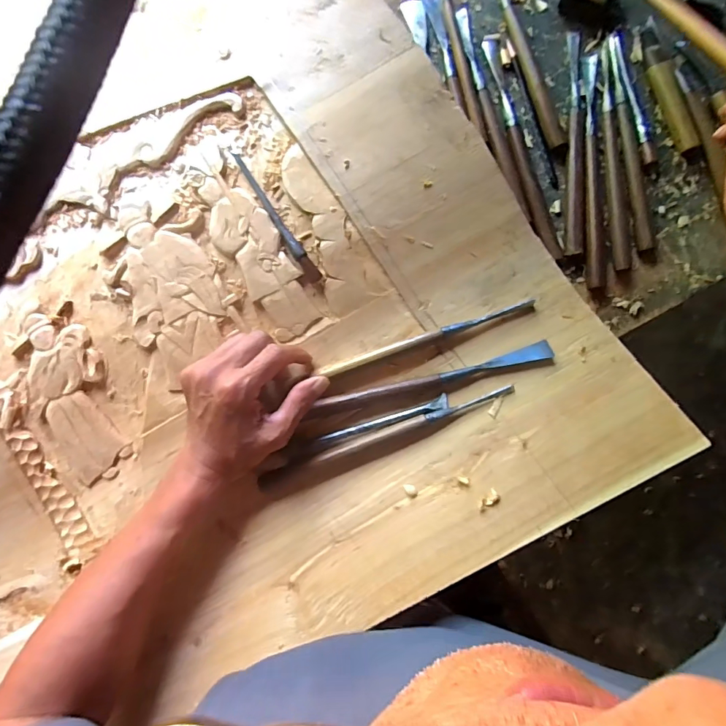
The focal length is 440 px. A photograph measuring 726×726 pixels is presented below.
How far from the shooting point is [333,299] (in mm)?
430

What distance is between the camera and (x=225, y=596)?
41.7cm

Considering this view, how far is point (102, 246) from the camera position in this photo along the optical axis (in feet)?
1.40

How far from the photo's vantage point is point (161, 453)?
1.458 feet

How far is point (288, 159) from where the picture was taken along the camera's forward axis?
41.3 cm

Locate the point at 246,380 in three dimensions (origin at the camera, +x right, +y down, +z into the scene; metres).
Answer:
(-0.097, 0.014, 0.364)

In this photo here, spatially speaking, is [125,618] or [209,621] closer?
[125,618]

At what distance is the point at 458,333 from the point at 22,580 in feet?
1.66

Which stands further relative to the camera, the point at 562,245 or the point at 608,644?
the point at 608,644

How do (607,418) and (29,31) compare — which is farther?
(29,31)

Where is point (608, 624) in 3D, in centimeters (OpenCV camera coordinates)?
(49.9, 53.3, 89.0)

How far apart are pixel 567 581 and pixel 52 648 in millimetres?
887

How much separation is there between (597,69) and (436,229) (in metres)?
0.27

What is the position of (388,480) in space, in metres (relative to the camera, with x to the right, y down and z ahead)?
(0.025, 0.111, 0.413)

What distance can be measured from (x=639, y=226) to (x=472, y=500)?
329 millimetres

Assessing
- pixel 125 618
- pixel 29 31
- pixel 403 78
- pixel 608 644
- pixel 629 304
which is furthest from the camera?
pixel 29 31

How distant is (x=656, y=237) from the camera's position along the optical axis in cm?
46.2

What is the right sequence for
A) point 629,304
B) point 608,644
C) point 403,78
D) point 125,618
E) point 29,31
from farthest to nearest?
point 29,31 > point 608,644 > point 629,304 > point 403,78 > point 125,618

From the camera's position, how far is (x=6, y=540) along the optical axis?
1.462ft

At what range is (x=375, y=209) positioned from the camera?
0.41 metres

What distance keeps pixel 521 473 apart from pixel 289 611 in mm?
247

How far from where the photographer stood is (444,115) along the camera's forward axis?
40.8cm

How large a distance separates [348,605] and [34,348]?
38.4 cm
